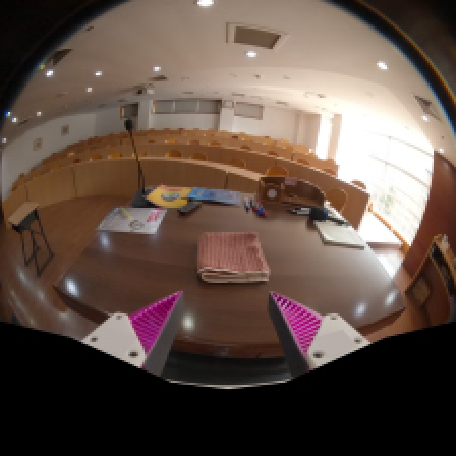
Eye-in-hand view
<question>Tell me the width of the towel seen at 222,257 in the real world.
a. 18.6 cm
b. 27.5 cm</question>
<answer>a</answer>
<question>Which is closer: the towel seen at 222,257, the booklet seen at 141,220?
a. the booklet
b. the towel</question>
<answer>b</answer>
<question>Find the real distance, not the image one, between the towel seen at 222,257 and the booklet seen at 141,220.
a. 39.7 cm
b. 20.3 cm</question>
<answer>a</answer>
